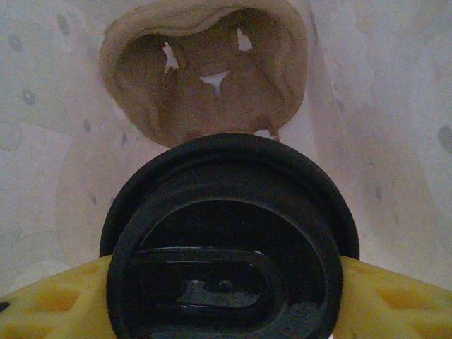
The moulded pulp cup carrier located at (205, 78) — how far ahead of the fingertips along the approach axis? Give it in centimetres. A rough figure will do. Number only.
12
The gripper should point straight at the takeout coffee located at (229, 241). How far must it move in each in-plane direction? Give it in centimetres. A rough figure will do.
left 0; up 2
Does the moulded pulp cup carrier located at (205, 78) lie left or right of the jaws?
left
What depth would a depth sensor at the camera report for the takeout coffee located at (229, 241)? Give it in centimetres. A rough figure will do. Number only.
8
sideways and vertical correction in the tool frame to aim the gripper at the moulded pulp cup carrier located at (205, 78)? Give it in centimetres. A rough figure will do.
left 2; up 5
